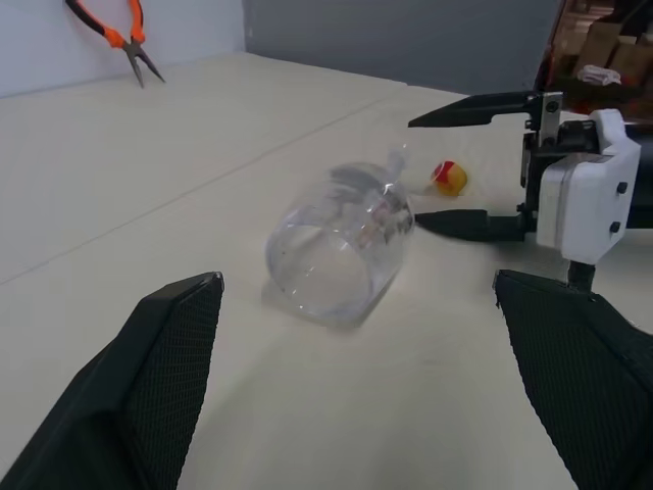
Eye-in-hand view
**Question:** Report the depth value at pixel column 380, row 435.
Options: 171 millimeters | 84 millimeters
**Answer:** 171 millimeters

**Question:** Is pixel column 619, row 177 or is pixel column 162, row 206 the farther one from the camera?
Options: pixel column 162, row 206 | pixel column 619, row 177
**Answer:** pixel column 162, row 206

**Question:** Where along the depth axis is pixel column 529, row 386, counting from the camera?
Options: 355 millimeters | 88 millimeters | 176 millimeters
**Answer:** 88 millimeters

